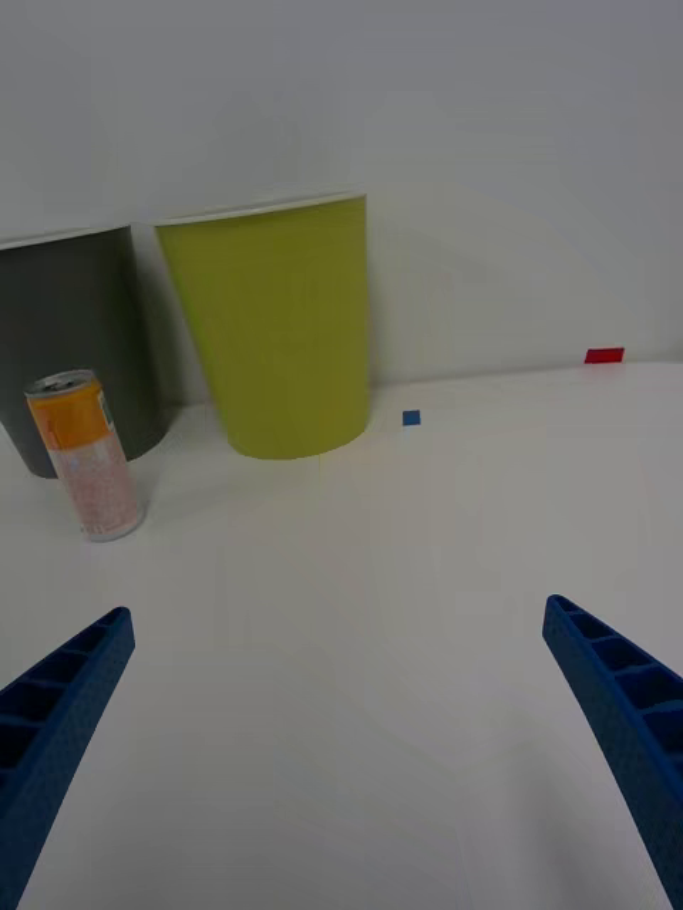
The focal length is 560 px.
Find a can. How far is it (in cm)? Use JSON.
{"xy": [74, 418], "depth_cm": 40.9}
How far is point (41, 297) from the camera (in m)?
0.48
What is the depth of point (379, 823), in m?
0.24
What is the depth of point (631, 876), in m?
0.21
